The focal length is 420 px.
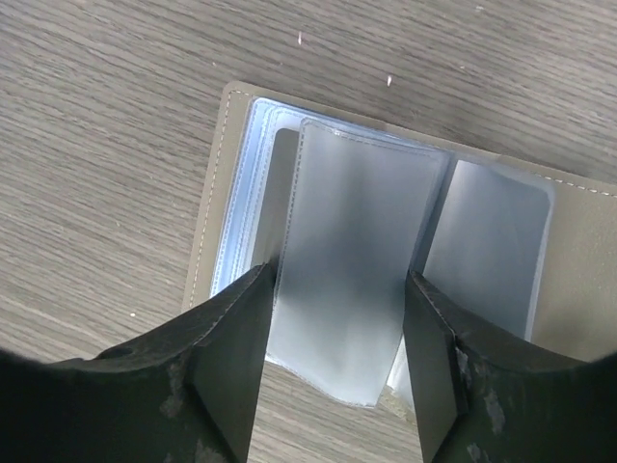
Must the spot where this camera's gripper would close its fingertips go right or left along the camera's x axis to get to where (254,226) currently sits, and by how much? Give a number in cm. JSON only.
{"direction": "left", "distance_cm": 2.9}

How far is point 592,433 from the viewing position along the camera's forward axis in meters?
0.038

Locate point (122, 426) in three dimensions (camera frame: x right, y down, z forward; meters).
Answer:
(-0.024, 0.025, 0.056)

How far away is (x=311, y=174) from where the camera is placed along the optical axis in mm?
148

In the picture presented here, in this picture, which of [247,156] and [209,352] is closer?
[209,352]

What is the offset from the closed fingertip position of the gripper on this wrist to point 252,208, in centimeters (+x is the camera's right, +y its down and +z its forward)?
(-3.0, -2.6, 0.9)

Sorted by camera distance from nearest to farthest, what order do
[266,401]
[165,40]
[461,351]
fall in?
[461,351]
[165,40]
[266,401]

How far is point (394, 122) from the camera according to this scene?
0.146 m

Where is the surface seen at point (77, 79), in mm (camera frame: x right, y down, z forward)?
(-88, -58, 167)

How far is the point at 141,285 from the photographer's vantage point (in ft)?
0.588

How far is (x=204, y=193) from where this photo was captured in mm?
165

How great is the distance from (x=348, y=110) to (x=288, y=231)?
0.048 metres

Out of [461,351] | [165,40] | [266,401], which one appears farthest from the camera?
[266,401]

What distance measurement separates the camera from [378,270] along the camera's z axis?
0.147m

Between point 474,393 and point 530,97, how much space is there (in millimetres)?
113

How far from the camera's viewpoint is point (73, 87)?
0.167 metres

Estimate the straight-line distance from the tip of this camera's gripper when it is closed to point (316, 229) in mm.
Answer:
19

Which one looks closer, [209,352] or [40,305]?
[209,352]

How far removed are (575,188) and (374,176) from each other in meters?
0.068

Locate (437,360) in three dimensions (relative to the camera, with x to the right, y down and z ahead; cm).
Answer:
(2.8, 2.8, 8.7)

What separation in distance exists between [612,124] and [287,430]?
0.566 ft

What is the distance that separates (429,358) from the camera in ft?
0.311

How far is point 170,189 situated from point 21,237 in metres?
0.073

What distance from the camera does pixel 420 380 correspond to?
106mm

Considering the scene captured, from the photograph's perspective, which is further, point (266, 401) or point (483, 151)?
point (266, 401)

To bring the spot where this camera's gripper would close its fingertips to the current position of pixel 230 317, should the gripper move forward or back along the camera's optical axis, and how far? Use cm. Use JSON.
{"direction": "back", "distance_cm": 5.0}

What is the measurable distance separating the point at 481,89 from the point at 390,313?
3.33 inches
